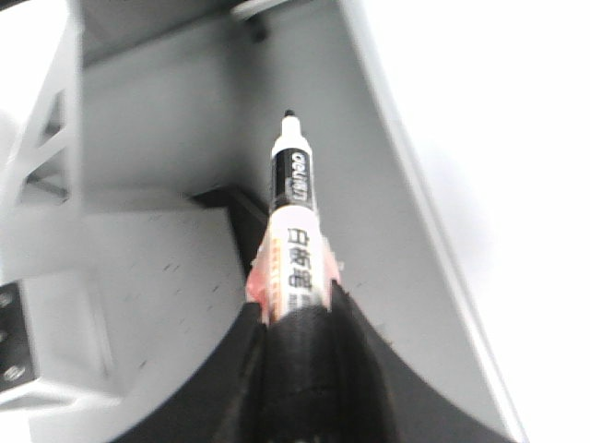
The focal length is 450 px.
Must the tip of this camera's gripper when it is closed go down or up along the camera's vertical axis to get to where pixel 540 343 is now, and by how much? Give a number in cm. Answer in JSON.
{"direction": "down", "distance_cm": 5.8}

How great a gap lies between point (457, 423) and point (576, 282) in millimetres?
258

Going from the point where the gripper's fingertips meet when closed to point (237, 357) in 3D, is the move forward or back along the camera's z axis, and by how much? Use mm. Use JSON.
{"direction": "back", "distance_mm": 31}

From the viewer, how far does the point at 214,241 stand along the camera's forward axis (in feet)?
2.748

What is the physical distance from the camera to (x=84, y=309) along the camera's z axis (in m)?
0.514

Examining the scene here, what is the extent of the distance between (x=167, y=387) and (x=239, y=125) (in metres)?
0.703

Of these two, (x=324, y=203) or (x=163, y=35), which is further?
(x=163, y=35)

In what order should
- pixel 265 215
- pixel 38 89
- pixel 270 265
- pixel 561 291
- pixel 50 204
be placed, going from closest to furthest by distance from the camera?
pixel 270 265, pixel 561 291, pixel 38 89, pixel 50 204, pixel 265 215

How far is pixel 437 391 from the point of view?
0.074 m

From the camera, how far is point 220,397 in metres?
0.072

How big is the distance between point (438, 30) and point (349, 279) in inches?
29.86

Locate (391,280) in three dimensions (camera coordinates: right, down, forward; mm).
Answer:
(224, 156, 1026)

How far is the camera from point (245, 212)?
992 mm

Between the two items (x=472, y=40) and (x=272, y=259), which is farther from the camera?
(x=472, y=40)

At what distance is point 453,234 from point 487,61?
0.433ft

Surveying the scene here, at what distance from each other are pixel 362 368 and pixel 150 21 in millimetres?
1254

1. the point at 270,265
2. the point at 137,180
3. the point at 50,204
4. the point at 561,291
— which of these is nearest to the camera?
the point at 270,265

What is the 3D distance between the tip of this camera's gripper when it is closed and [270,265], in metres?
0.022

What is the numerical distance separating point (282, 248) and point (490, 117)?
0.791 feet

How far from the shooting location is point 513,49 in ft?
0.953

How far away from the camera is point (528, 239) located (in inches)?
11.84

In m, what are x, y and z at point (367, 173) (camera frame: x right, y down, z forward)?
(0.178, -0.087, 1.072)

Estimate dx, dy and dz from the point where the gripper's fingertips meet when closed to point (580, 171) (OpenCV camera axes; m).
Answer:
(0.163, -0.055, 0.147)

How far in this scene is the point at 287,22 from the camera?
1158mm

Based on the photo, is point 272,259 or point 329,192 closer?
point 272,259

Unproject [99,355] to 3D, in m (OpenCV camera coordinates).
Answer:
(-0.215, 0.161, 0.509)

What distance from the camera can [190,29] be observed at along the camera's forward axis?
3.947 ft
